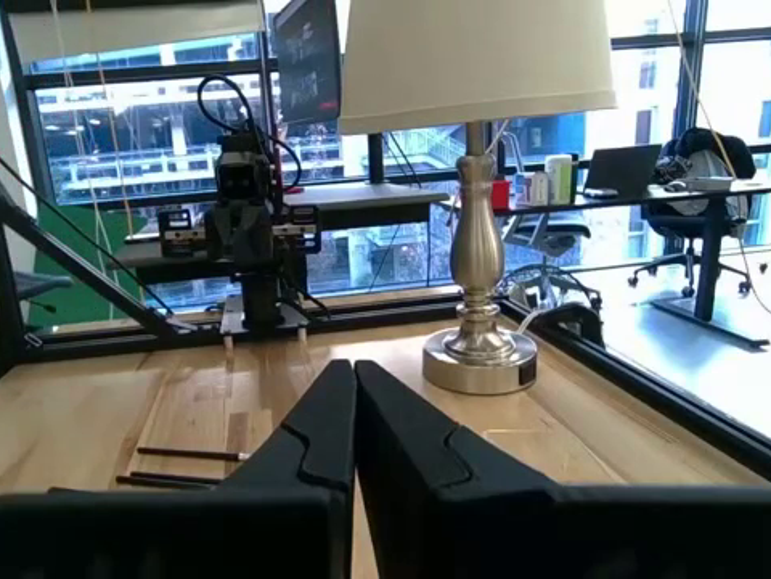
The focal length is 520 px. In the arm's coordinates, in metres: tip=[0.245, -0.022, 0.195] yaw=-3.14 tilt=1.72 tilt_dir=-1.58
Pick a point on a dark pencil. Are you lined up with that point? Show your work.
Dark pencil: pixel (220, 457)
Spot straight below the gripper: below the image
Error right in the image ~ -0.109 m
Error up in the image ~ 0.323 m
Image right, in the arm's axes = (cos(yaw), sin(yaw)) = (cos(-3.14), sin(-3.14)) = (-1.000, -0.002)
Image up, in the arm's axes = (-sin(yaw), cos(yaw)) = (0.002, -1.000)
Move = error right * image right + error up * image up = -0.109 * (-1.000, -0.002) + 0.323 * (0.002, -1.000) = (0.110, -0.323) m
Goal = tip + move = (0.245, -0.022) + (0.110, -0.323) = (0.355, -0.345) m
Length of the move = sqrt(0.110**2 + (-0.323)**2) = 0.341 m
Lined up (within 0.02 m)? 0.341 >= 0.02, so no
